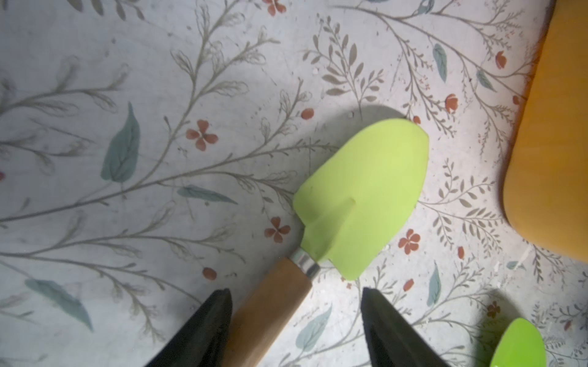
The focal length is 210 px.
**Question:** Is the wooden handle near [269, 311] on the gripper's right or left side?
**Answer:** Left.

**Question:** Tell me the up/down offset of the wooden handle near [269, 311] relative to the end effector's line of sight in the wrist image.
**Answer:** 0.005 m down.

